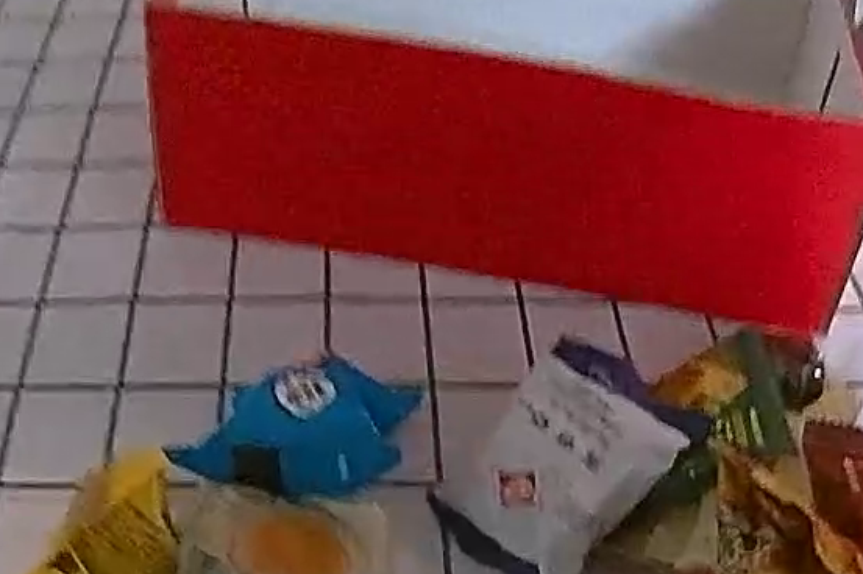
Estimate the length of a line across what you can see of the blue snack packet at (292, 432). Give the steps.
Actual size ~ 4.2 cm
Opposite edges: (278, 495), (309, 364)
Size in the image = sqrt((309 - 278)**2 + (495 - 364)**2) = 135 px
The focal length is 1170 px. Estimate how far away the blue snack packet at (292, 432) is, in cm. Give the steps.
Depth = focal length * actual size / size in the image = 1170 * 4.2 / 135 = 36.4 cm
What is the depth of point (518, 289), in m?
0.461
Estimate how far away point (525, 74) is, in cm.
38.5
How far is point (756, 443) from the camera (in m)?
0.334
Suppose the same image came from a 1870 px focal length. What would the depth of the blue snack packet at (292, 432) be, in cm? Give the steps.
Depth = focal length * actual size / size in the image = 1870 * 4.2 / 135 = 58.2 cm
